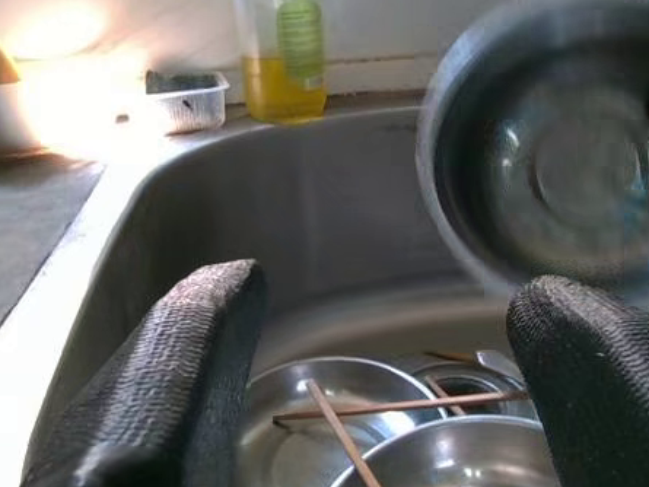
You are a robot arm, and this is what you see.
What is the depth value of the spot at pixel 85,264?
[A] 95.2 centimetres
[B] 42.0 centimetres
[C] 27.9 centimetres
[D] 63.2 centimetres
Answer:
C
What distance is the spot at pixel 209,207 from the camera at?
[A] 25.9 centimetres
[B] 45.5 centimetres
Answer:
B
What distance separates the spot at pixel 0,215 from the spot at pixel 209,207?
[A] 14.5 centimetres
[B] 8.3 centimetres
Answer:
A
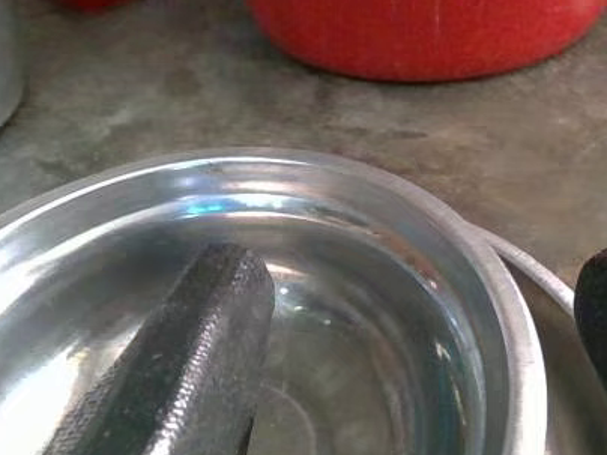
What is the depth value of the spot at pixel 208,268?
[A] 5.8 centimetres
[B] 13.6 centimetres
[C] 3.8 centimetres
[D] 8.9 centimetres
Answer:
D
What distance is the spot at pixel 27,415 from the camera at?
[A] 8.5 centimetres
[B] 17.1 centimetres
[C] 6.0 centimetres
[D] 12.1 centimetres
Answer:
B
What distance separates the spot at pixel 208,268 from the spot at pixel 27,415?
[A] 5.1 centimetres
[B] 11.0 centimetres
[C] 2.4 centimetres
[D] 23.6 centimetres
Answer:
B
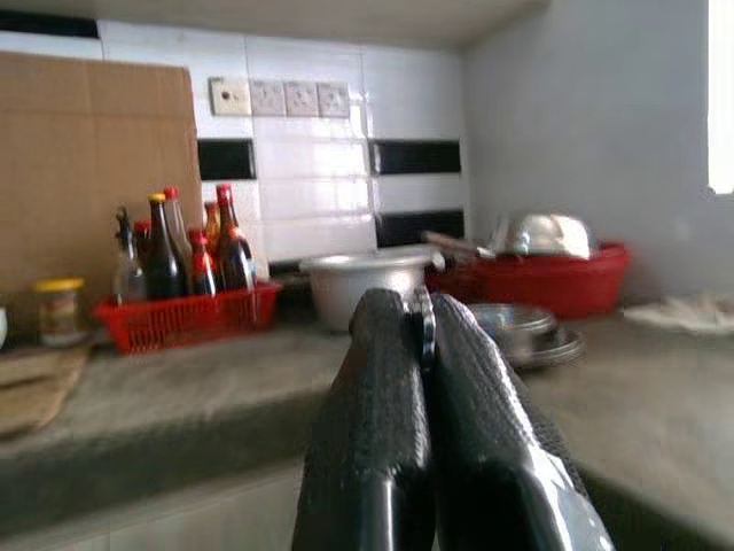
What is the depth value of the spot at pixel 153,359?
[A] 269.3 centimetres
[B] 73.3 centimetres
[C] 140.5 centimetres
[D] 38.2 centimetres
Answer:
B
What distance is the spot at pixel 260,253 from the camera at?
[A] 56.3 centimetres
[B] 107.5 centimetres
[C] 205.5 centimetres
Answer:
B
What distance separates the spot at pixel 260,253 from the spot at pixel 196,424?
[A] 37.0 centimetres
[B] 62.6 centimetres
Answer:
B
